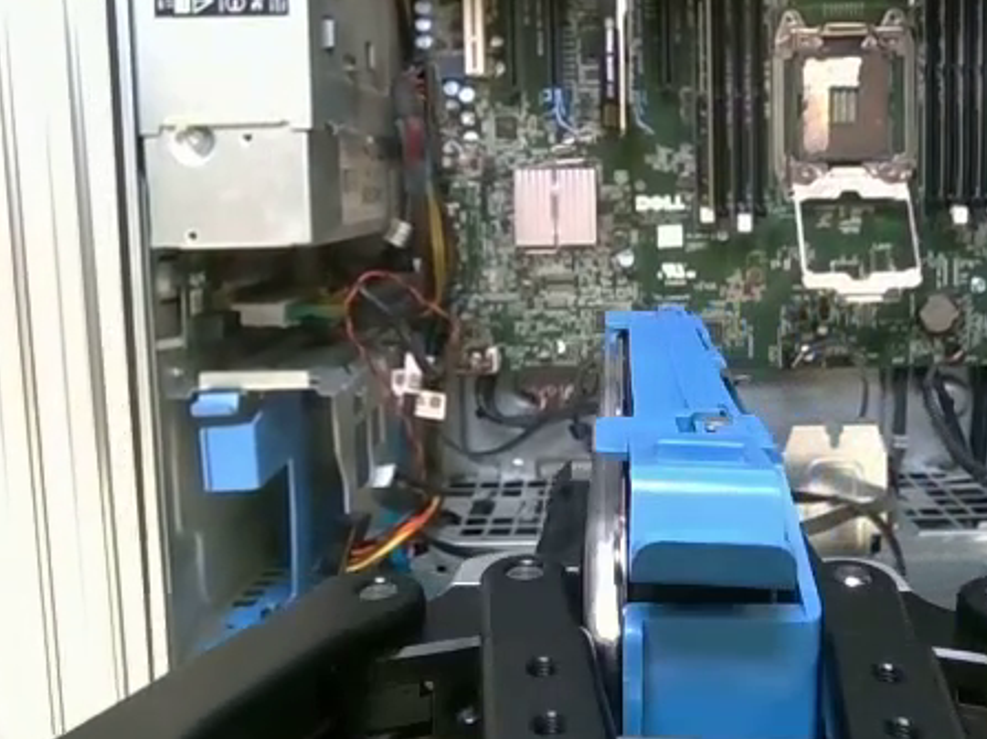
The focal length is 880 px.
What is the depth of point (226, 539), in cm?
40.3
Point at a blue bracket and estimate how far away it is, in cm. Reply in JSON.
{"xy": [720, 636], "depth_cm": 9.9}
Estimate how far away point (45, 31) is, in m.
0.50
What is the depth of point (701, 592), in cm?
10.1
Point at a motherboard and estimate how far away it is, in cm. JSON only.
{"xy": [712, 54], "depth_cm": 47.3}
